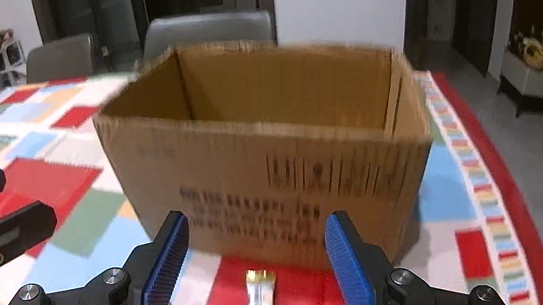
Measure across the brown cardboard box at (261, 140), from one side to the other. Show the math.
Real size ≈ 20.0 cm
Edge pixels: (257, 259), (266, 43)
Size in the image = sqrt((266 - 257)^2 + (259 - 43)^2) = 216 px
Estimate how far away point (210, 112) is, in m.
0.351
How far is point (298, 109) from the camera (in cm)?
31.9
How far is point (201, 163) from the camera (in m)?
0.195
